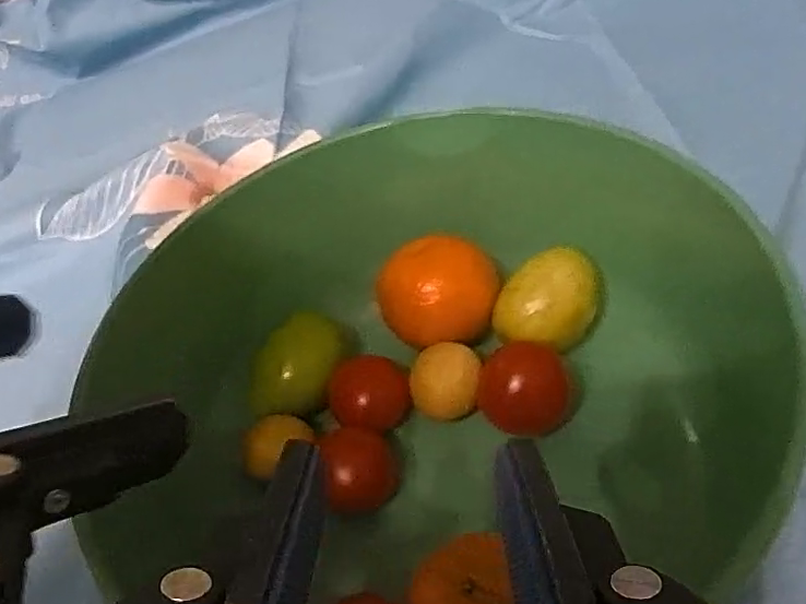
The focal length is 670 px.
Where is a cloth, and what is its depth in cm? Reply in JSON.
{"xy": [530, 27], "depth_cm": 41.4}
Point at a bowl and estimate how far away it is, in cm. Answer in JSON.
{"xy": [726, 300], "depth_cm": 18.5}
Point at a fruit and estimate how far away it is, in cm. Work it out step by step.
Location: (421, 388)
Edge pixels: (438, 422), (449, 342)
Size in pixels = sqrt((449 - 438)^2 + (422 - 342)^2) = 81 px
Physical size ≈ 2.8 cm
Distance = focal length * physical size / size in pixels = 670 * 2.8 / 81 = 23.2 cm
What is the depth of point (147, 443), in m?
0.122
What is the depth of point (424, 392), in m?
0.229
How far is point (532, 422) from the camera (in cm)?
21.3
